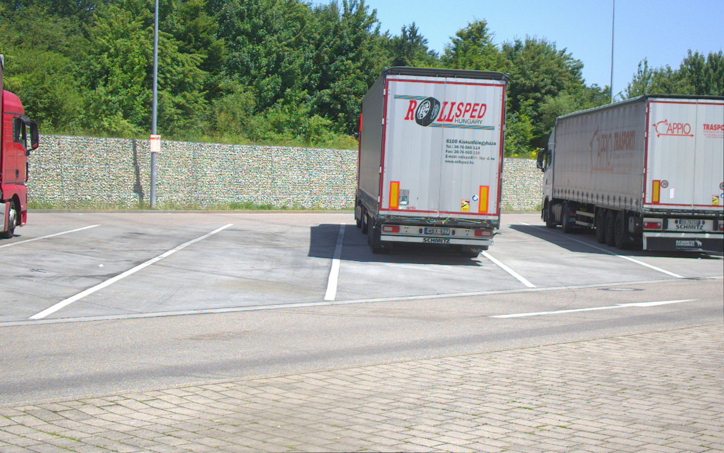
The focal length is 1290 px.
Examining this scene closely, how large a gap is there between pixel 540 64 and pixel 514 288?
1980 inches

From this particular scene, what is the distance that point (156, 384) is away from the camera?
1006 centimetres

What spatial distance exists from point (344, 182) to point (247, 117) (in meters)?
4.99

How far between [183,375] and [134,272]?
11.6 m

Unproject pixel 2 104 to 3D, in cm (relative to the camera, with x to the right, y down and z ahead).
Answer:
(-760, -249, 2750)

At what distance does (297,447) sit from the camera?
23.5 ft

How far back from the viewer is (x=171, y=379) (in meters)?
10.3

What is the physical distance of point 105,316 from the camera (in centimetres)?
1630

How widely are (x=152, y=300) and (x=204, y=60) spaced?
36.8 m

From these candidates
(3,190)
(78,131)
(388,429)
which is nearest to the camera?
(388,429)

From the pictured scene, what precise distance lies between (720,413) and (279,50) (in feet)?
163

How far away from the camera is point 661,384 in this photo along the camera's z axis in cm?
983

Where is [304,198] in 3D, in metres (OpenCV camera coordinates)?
(-2.29, -0.97, 53.67)

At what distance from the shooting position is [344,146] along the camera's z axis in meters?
57.1

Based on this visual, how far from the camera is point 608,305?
18.6 m

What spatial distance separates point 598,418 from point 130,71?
1725 inches

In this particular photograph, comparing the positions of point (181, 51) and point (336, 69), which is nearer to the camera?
point (181, 51)

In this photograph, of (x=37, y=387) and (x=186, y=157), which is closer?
(x=37, y=387)

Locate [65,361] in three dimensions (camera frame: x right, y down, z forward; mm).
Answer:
(-2635, 1237, 11583)

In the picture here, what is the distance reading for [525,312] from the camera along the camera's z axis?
56.9ft

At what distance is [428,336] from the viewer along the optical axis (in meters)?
14.0

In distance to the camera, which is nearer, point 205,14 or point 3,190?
point 3,190

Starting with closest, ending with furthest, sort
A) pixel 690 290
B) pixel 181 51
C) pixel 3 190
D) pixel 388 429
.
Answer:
pixel 388 429, pixel 690 290, pixel 3 190, pixel 181 51
